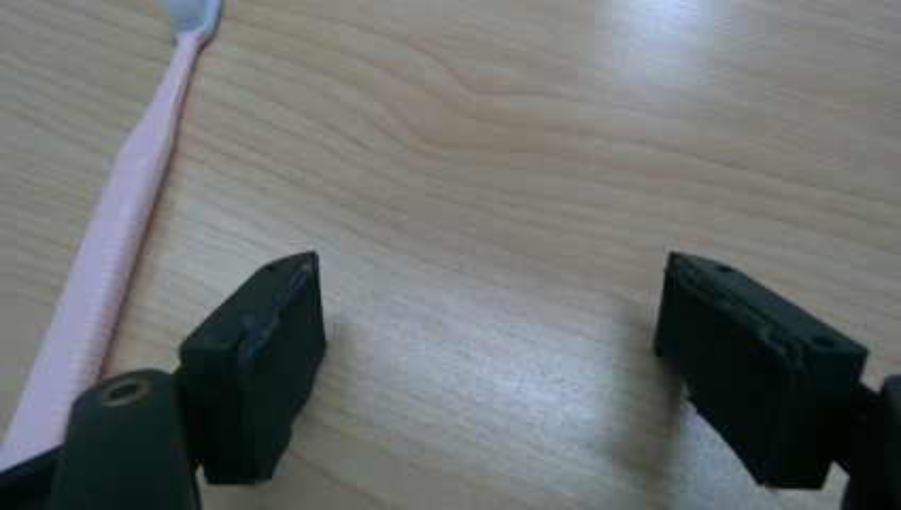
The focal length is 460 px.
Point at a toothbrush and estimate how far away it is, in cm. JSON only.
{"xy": [73, 349], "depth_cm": 10.2}
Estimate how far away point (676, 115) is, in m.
0.140
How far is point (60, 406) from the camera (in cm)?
9.5
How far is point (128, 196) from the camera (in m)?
0.124
